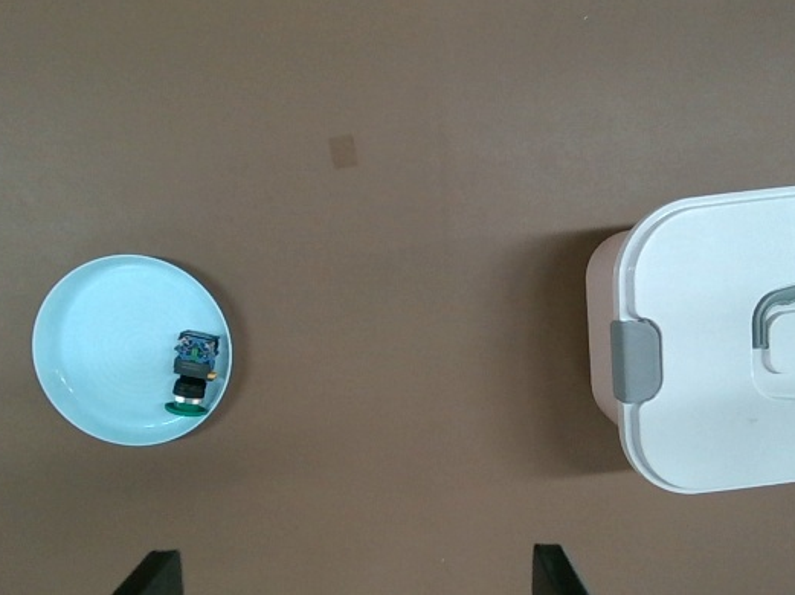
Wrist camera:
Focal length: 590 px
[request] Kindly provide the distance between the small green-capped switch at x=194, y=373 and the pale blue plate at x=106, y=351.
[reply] 0.097 m
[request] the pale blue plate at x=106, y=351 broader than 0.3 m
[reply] no
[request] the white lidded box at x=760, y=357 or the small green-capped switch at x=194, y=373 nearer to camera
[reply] the white lidded box
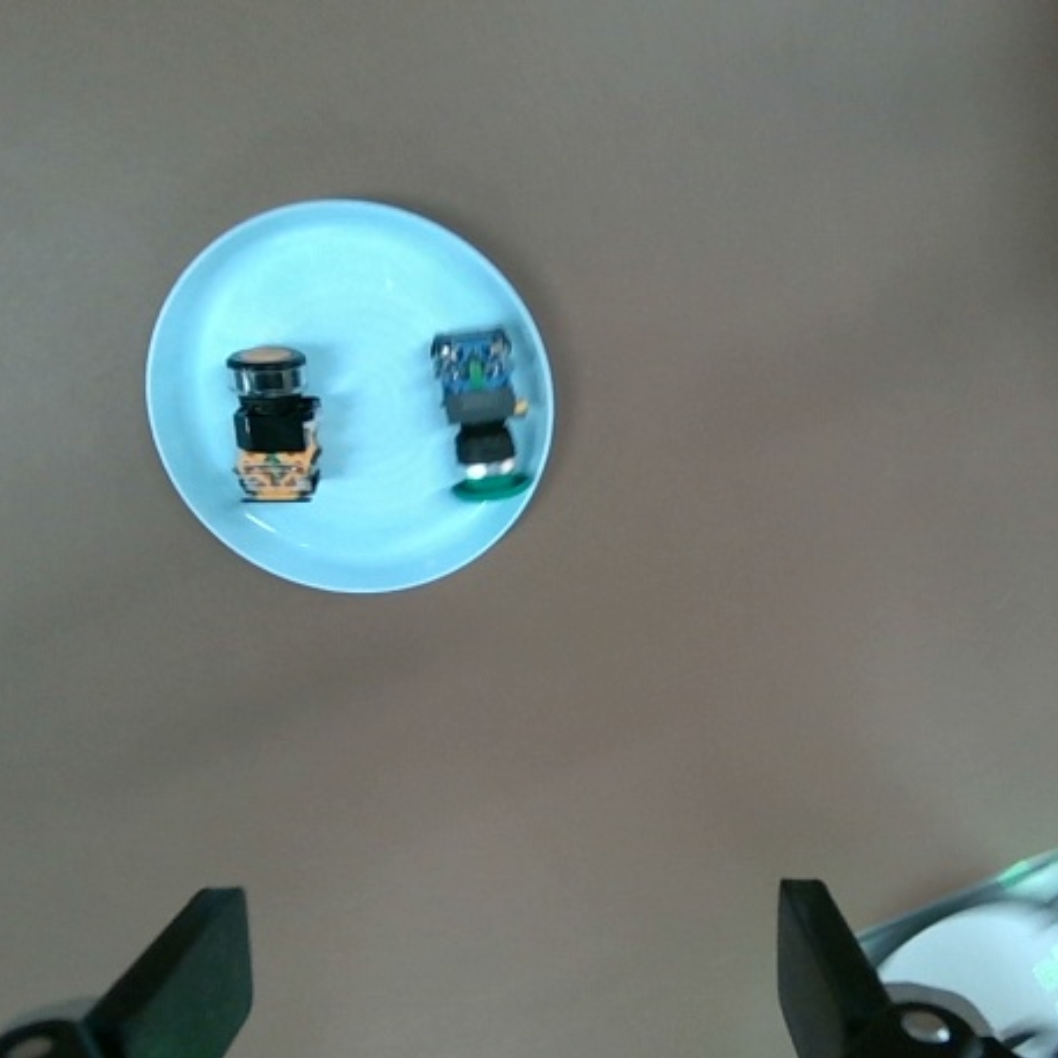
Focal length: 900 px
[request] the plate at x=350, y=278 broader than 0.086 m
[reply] yes
